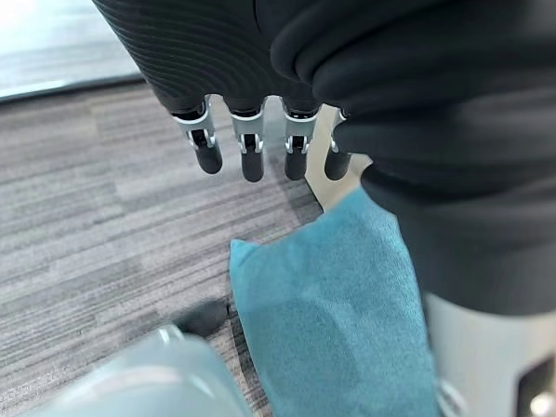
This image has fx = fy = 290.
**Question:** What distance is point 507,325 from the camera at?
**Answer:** 57mm.

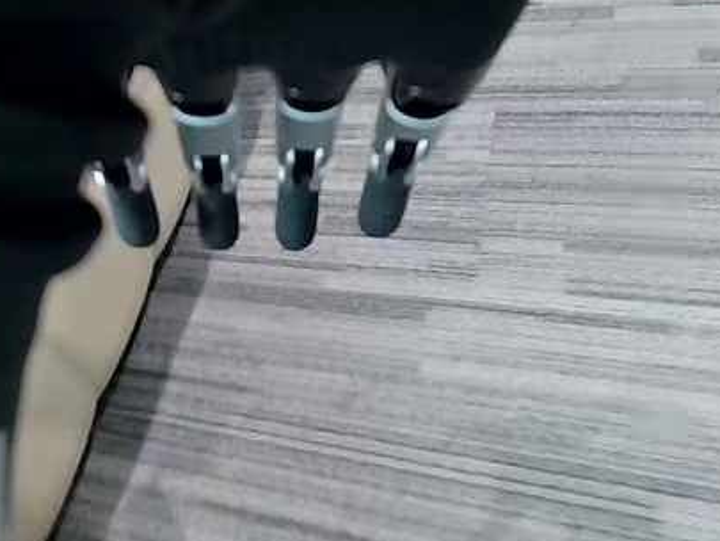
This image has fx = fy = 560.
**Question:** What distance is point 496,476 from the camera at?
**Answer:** 538mm.

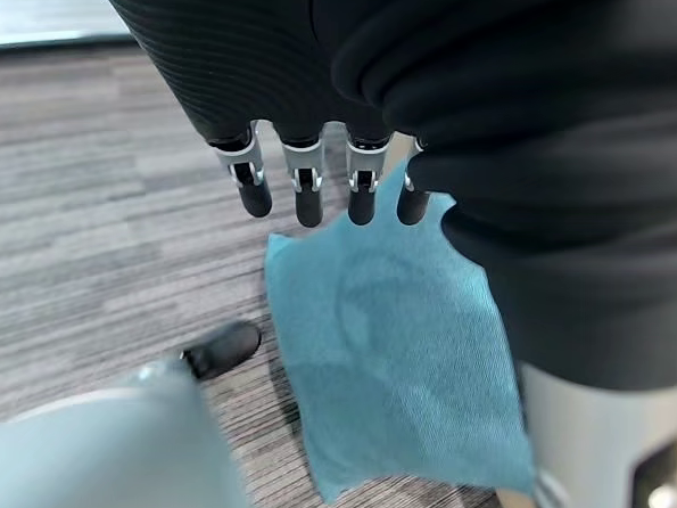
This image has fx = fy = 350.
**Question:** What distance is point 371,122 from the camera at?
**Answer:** 114mm.

